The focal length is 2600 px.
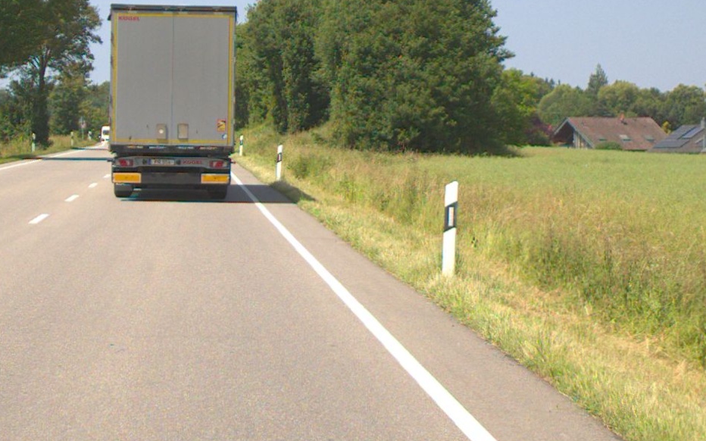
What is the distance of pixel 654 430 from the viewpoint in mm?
13038

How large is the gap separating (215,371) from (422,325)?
4.27 meters

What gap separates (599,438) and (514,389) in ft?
7.75

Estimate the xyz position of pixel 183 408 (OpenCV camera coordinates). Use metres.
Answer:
(-0.91, 1.01, 14.03)

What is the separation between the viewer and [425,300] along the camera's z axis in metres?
23.2

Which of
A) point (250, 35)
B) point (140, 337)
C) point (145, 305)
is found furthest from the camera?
point (250, 35)

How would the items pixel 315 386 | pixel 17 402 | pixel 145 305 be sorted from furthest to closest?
pixel 145 305 > pixel 315 386 > pixel 17 402

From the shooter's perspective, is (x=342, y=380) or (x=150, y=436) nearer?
(x=150, y=436)

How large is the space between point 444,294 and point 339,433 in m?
11.0

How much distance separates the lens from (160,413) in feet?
45.7

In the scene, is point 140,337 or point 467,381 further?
point 140,337

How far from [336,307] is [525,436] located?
8.98m

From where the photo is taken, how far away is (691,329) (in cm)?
2232

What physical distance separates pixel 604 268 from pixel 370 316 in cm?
629

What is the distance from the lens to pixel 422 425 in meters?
13.4

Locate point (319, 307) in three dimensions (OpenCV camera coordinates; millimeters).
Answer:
(-285, 731, 22036)

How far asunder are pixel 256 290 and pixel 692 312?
407 cm

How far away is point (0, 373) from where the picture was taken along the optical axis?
15.8 metres

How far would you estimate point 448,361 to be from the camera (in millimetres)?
17192

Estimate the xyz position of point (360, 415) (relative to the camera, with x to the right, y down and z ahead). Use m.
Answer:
(0.04, 1.04, 13.99)

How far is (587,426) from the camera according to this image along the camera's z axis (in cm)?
1341

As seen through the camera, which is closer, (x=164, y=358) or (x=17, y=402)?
(x=17, y=402)

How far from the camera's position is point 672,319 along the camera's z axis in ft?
76.0
